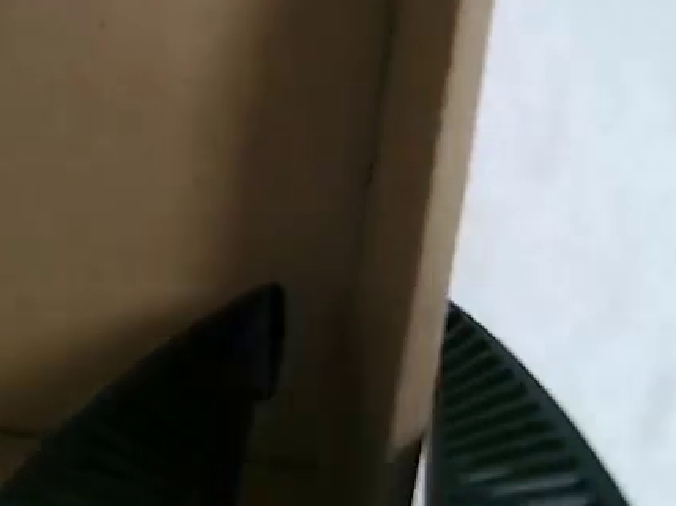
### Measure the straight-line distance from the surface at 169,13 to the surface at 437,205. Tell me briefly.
Just about 3.2 inches.

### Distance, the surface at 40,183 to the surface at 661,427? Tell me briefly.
Looks like 5.9 inches.

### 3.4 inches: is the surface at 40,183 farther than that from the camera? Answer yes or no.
yes

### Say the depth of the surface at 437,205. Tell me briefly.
Maybe 3.8 inches.

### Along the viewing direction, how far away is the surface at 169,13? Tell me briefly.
Around 5.7 inches.

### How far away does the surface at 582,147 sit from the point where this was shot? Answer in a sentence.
That's 6.4 inches.

